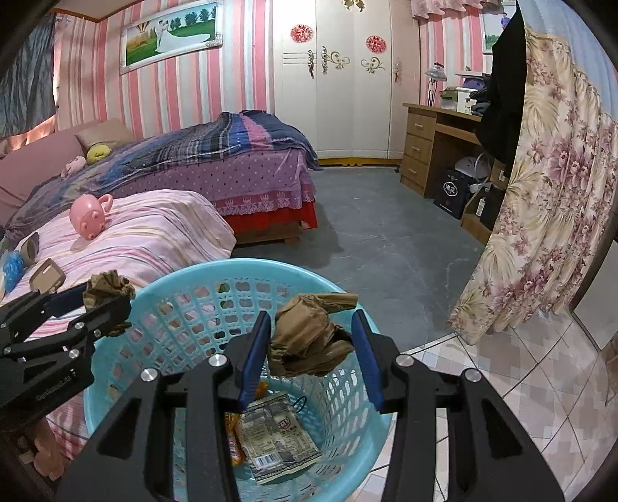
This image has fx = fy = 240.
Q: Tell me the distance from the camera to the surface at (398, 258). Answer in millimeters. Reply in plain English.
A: The range from the camera to the surface at (398, 258) is 1083 mm.
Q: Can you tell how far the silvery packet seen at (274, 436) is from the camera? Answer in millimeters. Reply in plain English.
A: The distance between the lens and the silvery packet seen at (274, 436) is 253 mm.
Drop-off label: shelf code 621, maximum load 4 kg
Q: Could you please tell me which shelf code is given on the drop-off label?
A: The shelf code is 621.
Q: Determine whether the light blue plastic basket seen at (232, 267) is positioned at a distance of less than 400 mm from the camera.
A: Yep
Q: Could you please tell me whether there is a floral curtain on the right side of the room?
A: Yes, there is.
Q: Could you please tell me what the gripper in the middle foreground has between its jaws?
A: It is holding a crumpled brown item that looks like a wad of paper or wrapping.
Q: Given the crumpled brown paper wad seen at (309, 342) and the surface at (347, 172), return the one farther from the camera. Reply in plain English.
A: For the crumpled brown paper wad seen at (309, 342) versus the surface at (347, 172), the deeper object is the surface at (347, 172).
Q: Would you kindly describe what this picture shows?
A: Black grippers work over a light blue plastic basket in a bedroom with beds, a white wardrobe, a desk and pink striped walls.
